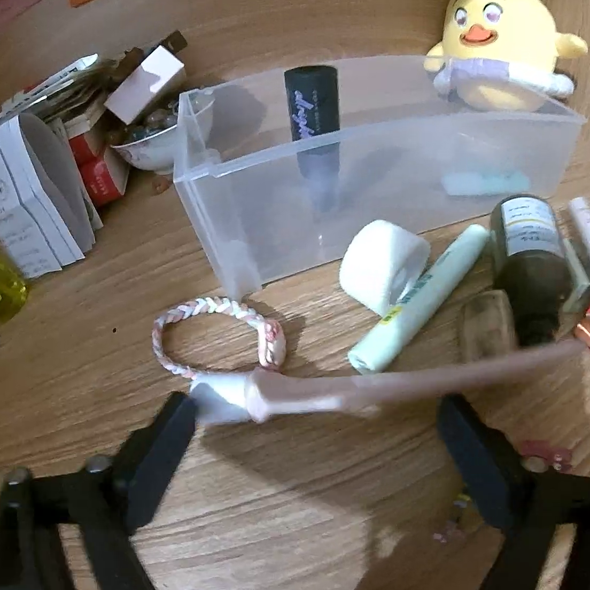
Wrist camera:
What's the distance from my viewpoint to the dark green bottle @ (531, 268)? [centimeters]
Close to 12.0 cm.
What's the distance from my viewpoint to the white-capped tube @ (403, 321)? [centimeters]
Close to 13.4 cm.
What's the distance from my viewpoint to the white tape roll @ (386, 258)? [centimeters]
Close to 13.0 cm.
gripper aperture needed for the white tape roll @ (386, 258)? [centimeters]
3.4 cm, roughly.
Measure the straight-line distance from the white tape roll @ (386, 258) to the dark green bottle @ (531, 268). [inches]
They're about 2.6 in apart.
